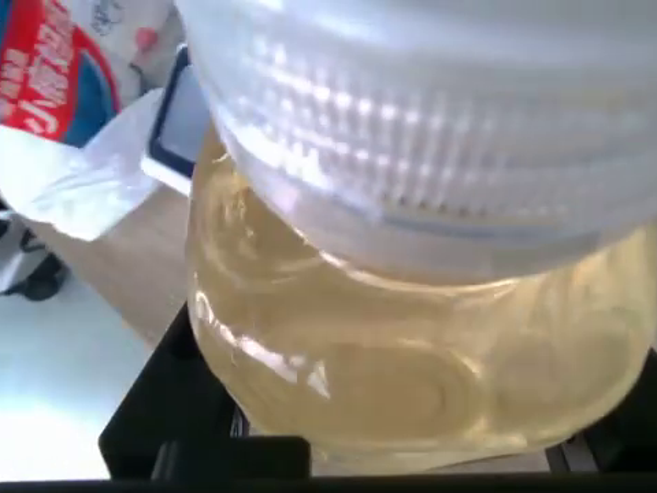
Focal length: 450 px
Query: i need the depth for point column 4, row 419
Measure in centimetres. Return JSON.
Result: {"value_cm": 176.1}
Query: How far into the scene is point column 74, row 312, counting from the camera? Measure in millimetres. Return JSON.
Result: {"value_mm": 1765}
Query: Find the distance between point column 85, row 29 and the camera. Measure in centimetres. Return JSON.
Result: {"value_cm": 44.4}
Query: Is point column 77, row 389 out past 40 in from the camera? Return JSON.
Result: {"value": true}
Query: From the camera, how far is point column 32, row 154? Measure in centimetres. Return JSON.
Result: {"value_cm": 43.1}
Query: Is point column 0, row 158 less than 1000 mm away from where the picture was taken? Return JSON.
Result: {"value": true}
